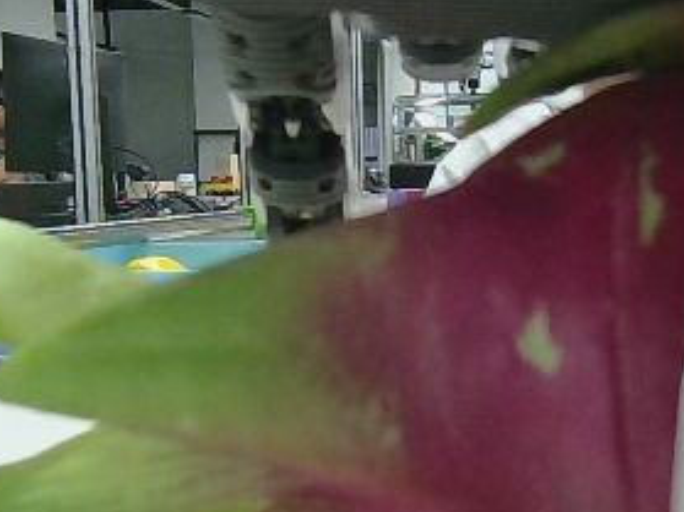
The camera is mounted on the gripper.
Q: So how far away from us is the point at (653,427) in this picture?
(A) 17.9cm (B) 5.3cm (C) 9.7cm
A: (C)
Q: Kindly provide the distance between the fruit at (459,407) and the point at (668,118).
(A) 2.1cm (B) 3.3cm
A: (B)
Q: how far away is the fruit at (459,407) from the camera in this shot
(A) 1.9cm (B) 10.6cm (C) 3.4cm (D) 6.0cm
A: (B)
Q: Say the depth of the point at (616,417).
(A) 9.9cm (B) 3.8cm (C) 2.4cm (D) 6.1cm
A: (A)
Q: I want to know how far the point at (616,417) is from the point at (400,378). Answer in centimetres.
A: 2.2cm
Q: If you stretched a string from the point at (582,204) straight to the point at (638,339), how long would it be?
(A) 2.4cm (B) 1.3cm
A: (B)
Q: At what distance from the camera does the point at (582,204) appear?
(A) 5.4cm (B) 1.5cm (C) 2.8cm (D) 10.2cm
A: (D)
